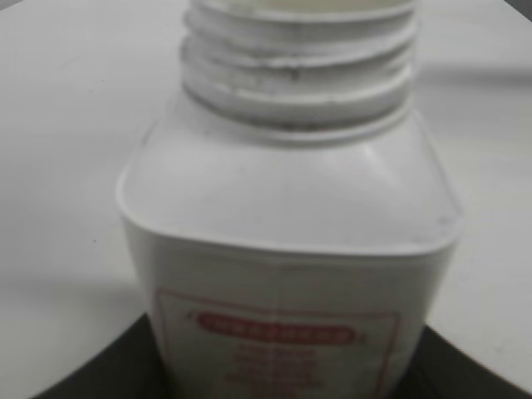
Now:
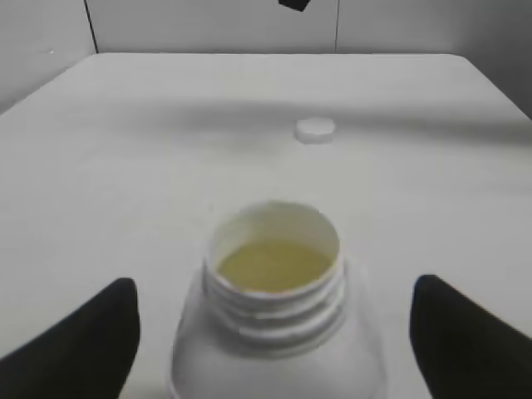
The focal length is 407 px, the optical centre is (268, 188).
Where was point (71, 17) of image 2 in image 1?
out of view
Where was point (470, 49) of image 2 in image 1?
out of view
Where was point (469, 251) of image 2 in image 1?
[520, 182]
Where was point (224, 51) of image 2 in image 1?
out of view
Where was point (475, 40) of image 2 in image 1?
out of view
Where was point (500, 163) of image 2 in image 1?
out of view
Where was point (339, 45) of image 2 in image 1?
out of view
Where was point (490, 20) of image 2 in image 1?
out of view
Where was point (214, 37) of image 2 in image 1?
out of view
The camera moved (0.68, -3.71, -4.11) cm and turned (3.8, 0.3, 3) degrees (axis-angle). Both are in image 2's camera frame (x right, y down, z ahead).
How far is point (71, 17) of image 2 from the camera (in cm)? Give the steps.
Same point in image 1: out of view, so can't triangulate
Depth by eye ≈ 57.7 cm
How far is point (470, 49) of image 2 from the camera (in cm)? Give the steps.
Same point in image 1: out of view, so can't triangulate
Depth by eye ≈ 59.3 cm
